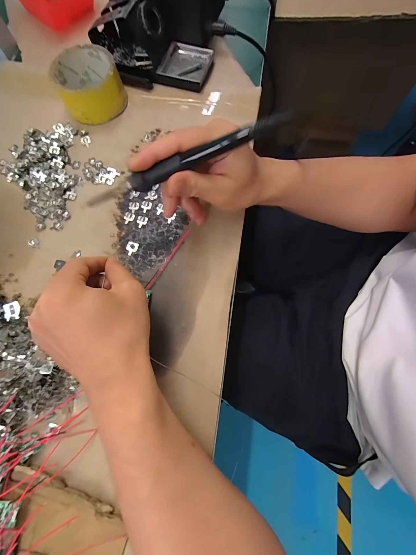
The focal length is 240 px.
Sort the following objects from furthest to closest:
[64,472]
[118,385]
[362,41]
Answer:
1. [362,41]
2. [64,472]
3. [118,385]

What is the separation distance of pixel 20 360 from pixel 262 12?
2.147 ft

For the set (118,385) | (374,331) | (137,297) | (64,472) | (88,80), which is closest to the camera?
(118,385)

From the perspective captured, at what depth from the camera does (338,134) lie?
3.671ft

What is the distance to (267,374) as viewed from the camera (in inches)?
14.24

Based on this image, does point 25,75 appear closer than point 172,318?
No

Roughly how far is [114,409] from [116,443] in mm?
24

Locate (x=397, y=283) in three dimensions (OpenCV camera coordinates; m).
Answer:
(0.224, 0.007, 0.293)

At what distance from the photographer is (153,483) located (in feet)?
0.56

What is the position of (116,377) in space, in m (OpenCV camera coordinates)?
(-0.068, 0.074, 0.179)

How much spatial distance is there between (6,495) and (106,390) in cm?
14.7

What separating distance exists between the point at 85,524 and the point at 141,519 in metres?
0.10

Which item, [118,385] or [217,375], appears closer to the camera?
[118,385]

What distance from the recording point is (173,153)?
21.1cm

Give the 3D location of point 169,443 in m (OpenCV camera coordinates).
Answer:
(-0.028, 0.123, 0.180)

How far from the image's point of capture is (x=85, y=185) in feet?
1.05

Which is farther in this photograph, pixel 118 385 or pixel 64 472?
pixel 64 472

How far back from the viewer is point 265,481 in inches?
34.94

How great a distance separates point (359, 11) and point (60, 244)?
3.272ft

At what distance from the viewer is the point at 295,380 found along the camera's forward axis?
0.35 meters

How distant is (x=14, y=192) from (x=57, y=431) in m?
0.29

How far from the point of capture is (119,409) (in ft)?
0.58

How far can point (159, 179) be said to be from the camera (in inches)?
8.78
